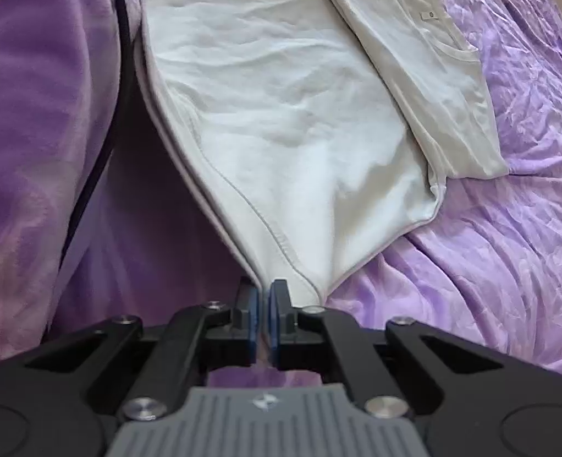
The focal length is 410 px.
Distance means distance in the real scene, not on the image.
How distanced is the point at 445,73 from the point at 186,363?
576mm

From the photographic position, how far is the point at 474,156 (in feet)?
1.655

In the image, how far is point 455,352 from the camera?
0.079 metres

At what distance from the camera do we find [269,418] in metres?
0.057

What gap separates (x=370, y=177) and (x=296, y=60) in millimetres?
132

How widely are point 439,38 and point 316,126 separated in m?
0.349

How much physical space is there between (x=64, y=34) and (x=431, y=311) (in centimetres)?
30.8

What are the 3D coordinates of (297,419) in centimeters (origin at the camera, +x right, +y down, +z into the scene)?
(0.3, 2.8, 5.7)

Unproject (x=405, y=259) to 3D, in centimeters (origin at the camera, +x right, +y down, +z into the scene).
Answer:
(10.2, 2.6, 32.9)

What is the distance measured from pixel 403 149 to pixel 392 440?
40.9 cm

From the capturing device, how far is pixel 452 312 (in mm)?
328

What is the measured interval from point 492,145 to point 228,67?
1.385 ft

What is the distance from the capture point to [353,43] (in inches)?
17.24

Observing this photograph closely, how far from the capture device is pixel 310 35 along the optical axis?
1.289ft

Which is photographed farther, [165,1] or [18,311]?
[165,1]

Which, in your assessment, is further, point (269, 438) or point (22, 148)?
point (22, 148)

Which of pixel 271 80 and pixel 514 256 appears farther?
pixel 514 256

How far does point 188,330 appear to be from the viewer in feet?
0.286

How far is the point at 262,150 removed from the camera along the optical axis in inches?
12.34

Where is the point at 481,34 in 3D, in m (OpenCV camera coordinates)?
(0.367, -0.339, 0.619)

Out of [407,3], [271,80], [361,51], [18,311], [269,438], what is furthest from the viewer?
[407,3]

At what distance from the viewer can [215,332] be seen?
0.096 metres

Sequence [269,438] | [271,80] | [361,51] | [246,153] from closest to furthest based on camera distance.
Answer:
1. [269,438]
2. [246,153]
3. [271,80]
4. [361,51]
